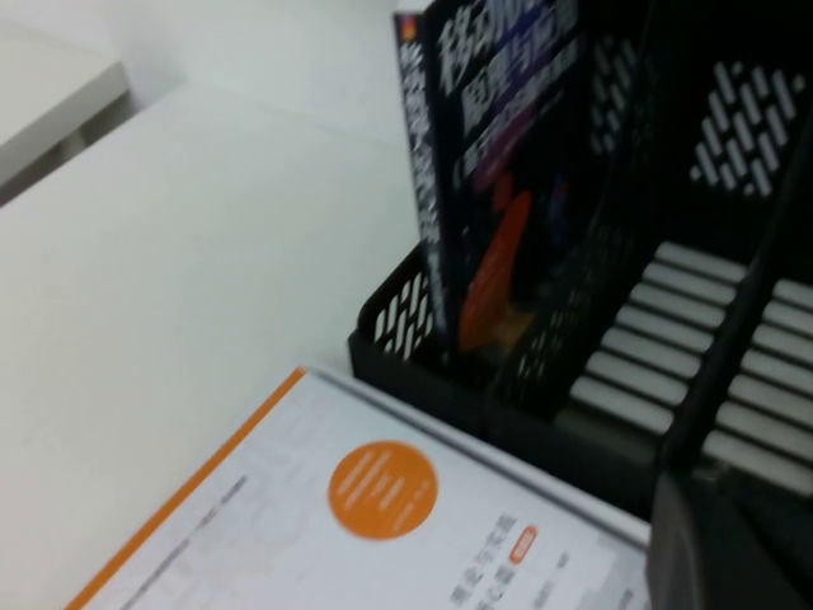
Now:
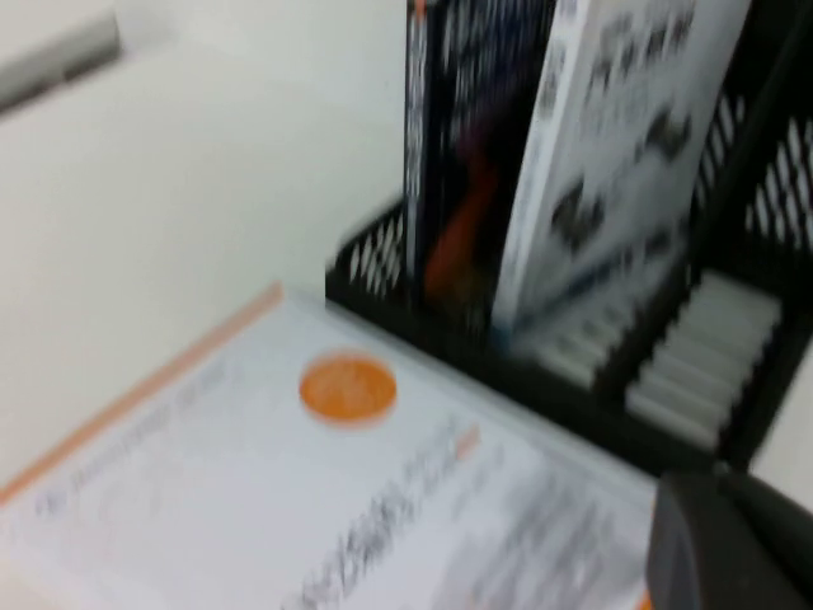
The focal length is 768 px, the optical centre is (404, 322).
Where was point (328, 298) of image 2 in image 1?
[354, 376]
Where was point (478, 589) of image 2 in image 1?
out of view
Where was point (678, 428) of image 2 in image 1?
[769, 481]
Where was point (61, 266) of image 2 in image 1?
[78, 361]
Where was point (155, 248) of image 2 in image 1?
[173, 329]
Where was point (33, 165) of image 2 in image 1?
[44, 252]
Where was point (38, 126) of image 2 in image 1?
[47, 207]
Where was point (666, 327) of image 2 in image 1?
[741, 359]
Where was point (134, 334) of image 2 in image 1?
[156, 432]
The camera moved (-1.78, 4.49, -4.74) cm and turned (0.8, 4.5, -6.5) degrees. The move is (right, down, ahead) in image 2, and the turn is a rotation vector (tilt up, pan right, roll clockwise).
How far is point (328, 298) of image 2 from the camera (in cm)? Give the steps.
Match in image 1: (354, 376)
Lens distortion: small
With the camera's turn undone = (354, 376) rotated by (-0.8, -4.5, 6.5) degrees = (287, 378)
Shift in y = 378 - 298 = 80 px
Pixels from centre = 378 - 322 = 56 px
Depth = (focal length · move down - pixels from centre · move ahead) / shift = (768 · 4.49 - 56 · (-4.74)) / 80 = (3448.32 - (-265.44)) / 80 = 3713.76 / 80 = 46.4 cm
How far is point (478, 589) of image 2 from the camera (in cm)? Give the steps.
Match in image 1: out of view, so can't triangulate
Estimated depth ≈ 32.4 cm
